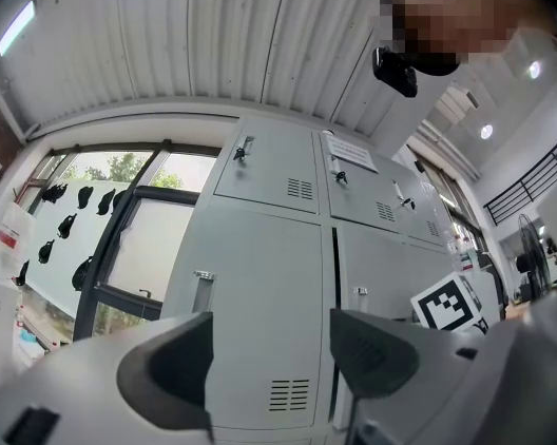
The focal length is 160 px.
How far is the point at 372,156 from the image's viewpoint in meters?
0.62

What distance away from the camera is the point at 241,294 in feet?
0.81

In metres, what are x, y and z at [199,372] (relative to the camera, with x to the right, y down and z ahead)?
(-0.039, 0.073, 0.053)

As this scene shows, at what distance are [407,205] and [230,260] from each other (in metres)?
0.64

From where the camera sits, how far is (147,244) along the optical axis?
87.5 centimetres

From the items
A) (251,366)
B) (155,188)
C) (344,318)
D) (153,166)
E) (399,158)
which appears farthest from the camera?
(399,158)

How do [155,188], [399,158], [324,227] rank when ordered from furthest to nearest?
[399,158]
[155,188]
[324,227]

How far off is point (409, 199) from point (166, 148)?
6.137ft

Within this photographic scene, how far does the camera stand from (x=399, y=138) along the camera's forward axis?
123.7 cm

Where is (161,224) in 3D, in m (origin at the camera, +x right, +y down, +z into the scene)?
(-0.820, -0.003, 0.966)

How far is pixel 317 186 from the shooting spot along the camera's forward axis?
42.6 centimetres

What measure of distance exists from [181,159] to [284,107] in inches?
42.99

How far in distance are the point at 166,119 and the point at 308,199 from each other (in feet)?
5.10

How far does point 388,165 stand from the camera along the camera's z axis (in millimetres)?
623

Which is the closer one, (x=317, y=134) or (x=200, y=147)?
(x=317, y=134)

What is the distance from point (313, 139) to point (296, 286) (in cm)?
52.1

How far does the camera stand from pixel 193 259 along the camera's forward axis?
259mm

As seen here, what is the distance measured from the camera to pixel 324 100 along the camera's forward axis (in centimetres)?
128.8

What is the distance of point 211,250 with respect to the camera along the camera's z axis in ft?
0.91

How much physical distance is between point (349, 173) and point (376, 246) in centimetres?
25.8

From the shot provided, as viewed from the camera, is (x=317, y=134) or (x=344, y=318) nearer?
(x=344, y=318)

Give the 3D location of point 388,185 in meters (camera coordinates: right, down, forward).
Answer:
(0.418, -0.149, 0.534)

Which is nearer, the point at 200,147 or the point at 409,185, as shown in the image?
the point at 409,185
